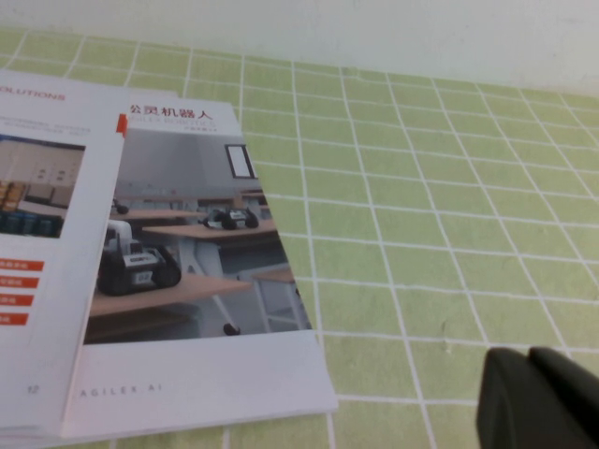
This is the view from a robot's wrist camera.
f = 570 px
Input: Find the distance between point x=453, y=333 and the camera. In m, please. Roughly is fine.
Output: 0.35
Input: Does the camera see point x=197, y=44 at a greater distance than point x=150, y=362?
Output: yes
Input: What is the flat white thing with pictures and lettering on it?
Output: It is an open booklet or brochure.
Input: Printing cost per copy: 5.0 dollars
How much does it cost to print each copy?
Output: 5.0 dollars
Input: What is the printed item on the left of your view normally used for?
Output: It is normally read to learn about a company's products.
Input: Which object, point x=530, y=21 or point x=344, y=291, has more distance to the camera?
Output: point x=530, y=21
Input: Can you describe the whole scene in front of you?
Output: I see an open printed booklet or brochure lying on the left side of a pale green surface with a grid of white lines. Its pages have photos and some text on them. A dark object, probably part of my gripper, pokes into the lower right corner.
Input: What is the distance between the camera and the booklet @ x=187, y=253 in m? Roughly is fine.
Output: 0.36
